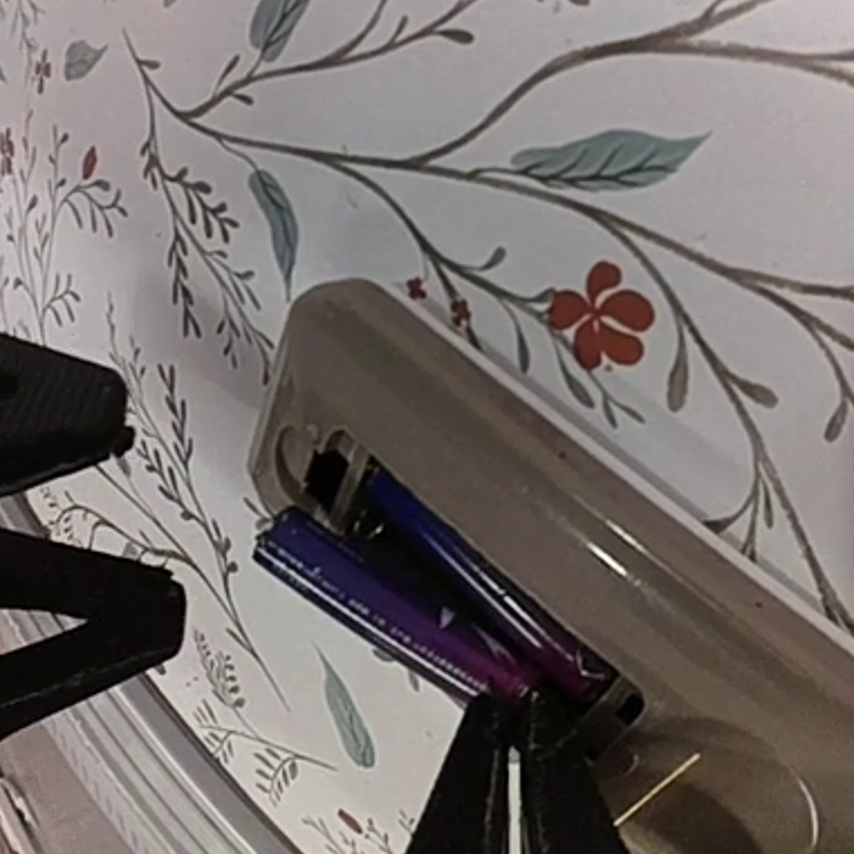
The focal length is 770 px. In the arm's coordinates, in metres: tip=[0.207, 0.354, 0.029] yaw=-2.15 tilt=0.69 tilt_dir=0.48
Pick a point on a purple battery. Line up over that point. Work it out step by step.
Purple battery: pixel (402, 619)
Going straight down, the gripper lands at: (598, 647)
Gap right in the picture ≈ -0.016 m
Gap up in the picture ≈ 0.012 m
Picture right, in the arm's axes = (cos(yaw), sin(yaw)) = (cos(-2.15), sin(-2.15)) = (-0.547, -0.837)
Picture up, in the arm's axes = (-sin(yaw), cos(yaw)) = (0.837, -0.547)
Move = gap right * picture right + gap up * picture up = -0.016 * (-0.547, -0.837) + 0.012 * (0.837, -0.547) = (0.019, 0.007) m
Goal = tip + move = (0.207, 0.354) + (0.019, 0.007) = (0.226, 0.361) m
Distance to move = sqrt(0.019^2 + 0.007^2) = 0.02025 m
Lined up already (within 0.02 m)? 0.02025 >= 0.02, so no
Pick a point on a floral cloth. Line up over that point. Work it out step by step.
Floral cloth: pixel (781, 122)
Going straight down, the gripper lands at: (598, 647)
Gap right in the picture ≈ 0.025 m
Gap up in the picture ≈ 0.077 m
Picture right, in the arm's axes = (cos(yaw), sin(yaw)) = (cos(-2.15), sin(-2.15)) = (-0.547, -0.837)
Picture up, in the arm's axes = (-sin(yaw), cos(yaw)) = (0.837, -0.547)
Move = gap right * picture right + gap up * picture up = 0.025 * (-0.547, -0.837) + 0.077 * (0.837, -0.547) = (0.051, -0.063) m
Goal = tip + move = (0.207, 0.354) + (0.051, -0.063) = (0.258, 0.291) m
Distance to move = sqrt(0.051^2 + (-0.063)^2) = 0.081 m
Lined up already (within 0.02 m)? 0.081 >= 0.02, so no
